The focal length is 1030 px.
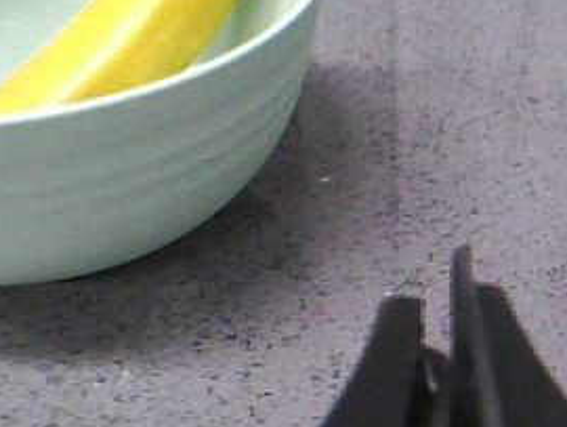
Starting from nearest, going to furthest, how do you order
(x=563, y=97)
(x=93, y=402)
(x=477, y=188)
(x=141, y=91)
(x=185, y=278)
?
(x=141, y=91), (x=93, y=402), (x=185, y=278), (x=477, y=188), (x=563, y=97)

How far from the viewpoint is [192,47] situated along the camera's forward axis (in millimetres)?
388

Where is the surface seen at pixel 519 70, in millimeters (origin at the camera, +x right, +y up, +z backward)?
(109, 66, -469)

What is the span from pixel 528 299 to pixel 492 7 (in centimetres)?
22.6

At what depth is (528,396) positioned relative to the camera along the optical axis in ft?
0.292

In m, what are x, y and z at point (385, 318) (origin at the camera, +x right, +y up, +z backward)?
(0.010, -0.011, -0.108)

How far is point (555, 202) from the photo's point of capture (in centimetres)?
38.7

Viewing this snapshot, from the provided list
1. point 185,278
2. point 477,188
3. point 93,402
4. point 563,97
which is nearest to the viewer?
point 93,402

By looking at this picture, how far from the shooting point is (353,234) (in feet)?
1.246

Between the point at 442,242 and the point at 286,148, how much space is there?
0.287 ft

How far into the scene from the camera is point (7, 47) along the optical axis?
440 millimetres

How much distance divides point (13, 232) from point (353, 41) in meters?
0.242

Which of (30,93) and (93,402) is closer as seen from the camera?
(93,402)

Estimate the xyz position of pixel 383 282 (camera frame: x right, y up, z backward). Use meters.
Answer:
(0.034, -0.024, -0.358)

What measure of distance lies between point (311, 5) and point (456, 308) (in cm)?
22.4

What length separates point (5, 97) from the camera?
37.1 cm

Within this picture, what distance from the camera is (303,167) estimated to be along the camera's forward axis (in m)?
0.416

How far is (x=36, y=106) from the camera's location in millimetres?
363

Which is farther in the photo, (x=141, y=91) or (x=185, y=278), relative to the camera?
(x=185, y=278)

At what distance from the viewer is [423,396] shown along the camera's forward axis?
0.092 metres

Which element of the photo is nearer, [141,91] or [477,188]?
[141,91]

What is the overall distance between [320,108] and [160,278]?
122 millimetres

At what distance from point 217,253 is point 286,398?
7.3cm
